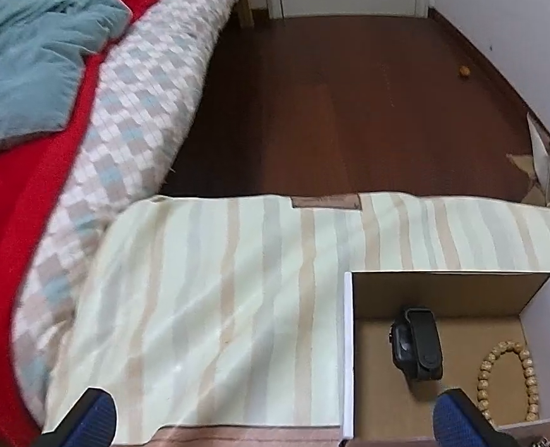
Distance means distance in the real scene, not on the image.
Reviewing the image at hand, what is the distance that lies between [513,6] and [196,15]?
117.7 centimetres

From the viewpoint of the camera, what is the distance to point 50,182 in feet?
1.418

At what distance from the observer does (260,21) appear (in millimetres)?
2066

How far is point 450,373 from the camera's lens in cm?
27.9

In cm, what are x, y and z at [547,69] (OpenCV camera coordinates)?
(92.7, -57.1, 101.9)

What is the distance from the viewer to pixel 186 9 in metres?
0.919

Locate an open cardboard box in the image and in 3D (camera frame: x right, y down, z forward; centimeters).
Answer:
(349, 355), at (4.7, 8.3, 23.2)

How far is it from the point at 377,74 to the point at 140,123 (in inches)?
48.92

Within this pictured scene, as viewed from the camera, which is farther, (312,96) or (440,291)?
(312,96)

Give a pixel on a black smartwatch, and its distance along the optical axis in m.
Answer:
(418,346), 0.247 m

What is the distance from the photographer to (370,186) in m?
1.083

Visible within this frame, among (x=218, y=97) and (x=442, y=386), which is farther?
(x=218, y=97)

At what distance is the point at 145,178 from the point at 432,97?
126.1 centimetres

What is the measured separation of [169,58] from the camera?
0.707m

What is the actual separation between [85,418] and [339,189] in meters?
1.036

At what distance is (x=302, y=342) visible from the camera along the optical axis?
0.308 meters

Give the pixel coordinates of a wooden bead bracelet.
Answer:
(510, 384)

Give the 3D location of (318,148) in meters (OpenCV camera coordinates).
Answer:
(0.138, -0.240, 1.210)

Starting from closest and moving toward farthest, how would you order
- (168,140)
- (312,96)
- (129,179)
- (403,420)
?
(403,420), (129,179), (168,140), (312,96)

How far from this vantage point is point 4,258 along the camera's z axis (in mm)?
341
